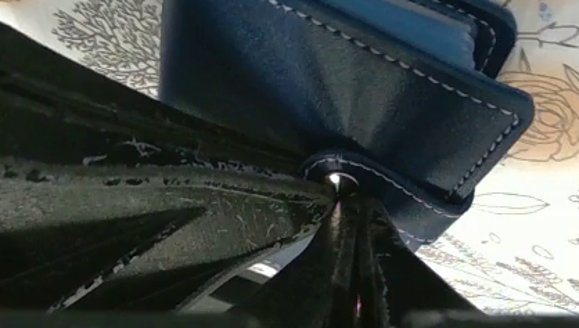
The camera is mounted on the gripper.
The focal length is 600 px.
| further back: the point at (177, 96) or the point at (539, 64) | The point at (177, 96). |
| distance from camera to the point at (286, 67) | 0.124 m. |
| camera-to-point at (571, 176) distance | 0.133 m. |
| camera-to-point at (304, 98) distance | 0.128 m. |
